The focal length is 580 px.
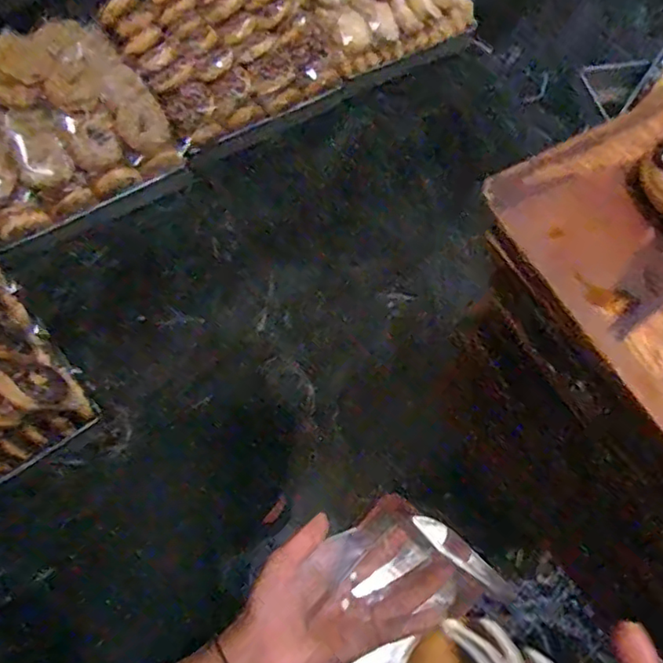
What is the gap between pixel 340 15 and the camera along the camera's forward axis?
1.328 meters

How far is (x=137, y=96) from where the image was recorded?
3.889 feet

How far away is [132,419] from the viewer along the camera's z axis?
1.020m

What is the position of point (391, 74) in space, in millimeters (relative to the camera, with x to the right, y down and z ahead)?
(143, -602, 1401)

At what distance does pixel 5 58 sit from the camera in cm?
115.3

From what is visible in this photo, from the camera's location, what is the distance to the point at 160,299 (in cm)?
123.2

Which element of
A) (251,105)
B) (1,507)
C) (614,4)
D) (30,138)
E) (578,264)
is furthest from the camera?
(614,4)

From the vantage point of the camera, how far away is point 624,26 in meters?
1.845

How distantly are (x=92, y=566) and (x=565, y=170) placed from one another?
3.010 feet

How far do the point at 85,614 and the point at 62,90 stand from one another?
37.29 inches

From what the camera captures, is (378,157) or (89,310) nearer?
(89,310)

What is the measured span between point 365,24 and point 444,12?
0.231 metres

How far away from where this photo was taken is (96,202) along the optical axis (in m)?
1.177

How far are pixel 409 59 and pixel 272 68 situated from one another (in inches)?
13.97

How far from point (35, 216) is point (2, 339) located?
27.9cm

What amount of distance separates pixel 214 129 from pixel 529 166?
94.4 cm

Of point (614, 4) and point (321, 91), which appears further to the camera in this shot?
point (614, 4)

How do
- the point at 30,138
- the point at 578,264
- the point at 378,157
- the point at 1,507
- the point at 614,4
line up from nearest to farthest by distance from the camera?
1. the point at 578,264
2. the point at 1,507
3. the point at 30,138
4. the point at 378,157
5. the point at 614,4

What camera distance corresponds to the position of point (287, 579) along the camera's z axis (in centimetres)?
38.7

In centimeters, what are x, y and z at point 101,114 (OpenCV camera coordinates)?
(-44.1, -41.5, 115.5)

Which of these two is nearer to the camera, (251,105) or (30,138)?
(30,138)

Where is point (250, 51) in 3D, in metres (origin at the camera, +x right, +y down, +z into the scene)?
(-0.171, -0.594, 1.275)

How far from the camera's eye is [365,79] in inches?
54.21
